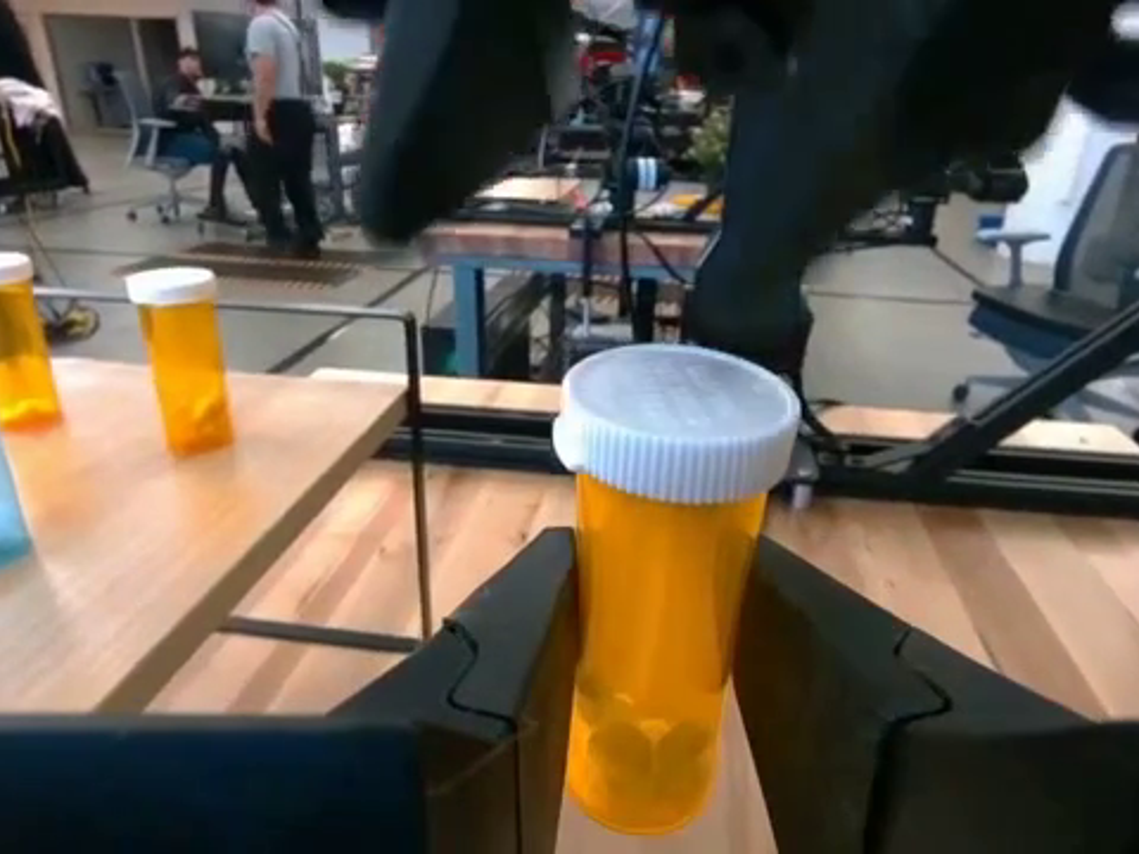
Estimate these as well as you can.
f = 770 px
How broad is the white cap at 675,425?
2.6 cm
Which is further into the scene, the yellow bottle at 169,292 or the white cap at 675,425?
The yellow bottle
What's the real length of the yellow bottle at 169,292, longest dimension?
6.5 cm
